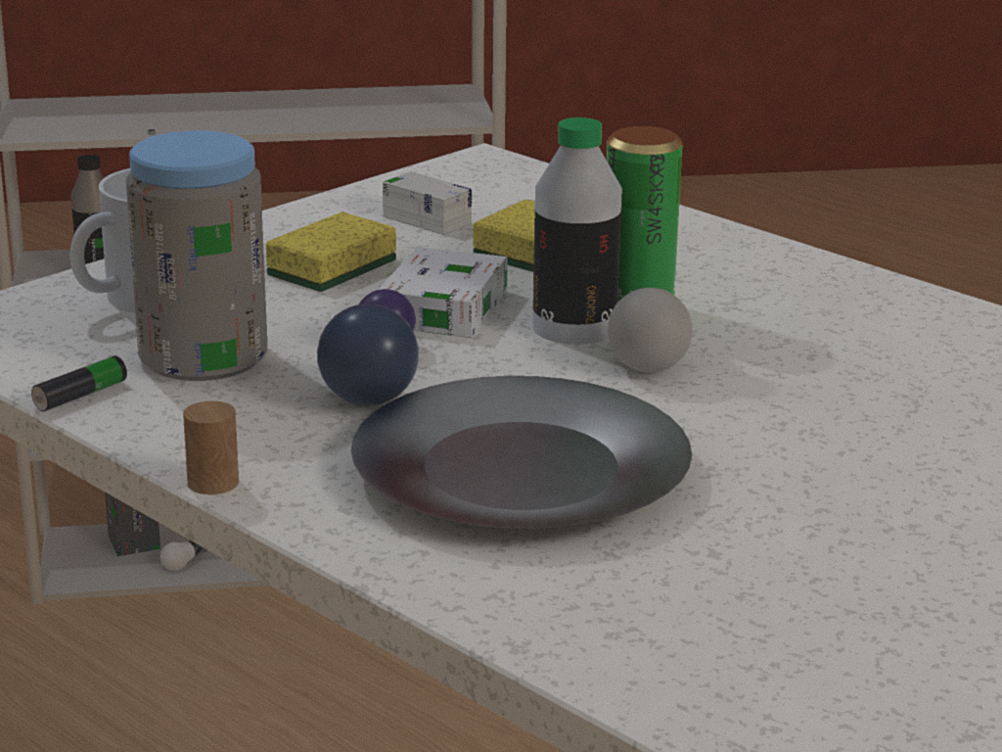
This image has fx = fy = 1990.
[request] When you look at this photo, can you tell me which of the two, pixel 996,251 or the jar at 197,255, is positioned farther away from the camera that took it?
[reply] pixel 996,251
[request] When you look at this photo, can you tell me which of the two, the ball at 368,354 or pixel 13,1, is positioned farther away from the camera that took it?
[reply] pixel 13,1
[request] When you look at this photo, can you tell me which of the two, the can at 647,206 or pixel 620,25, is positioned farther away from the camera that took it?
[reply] pixel 620,25
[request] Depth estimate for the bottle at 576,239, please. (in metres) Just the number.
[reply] 1.37
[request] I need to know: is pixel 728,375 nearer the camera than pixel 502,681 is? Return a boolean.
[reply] False
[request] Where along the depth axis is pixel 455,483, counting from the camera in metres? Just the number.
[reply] 1.20
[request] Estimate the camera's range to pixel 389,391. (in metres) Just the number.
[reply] 1.29
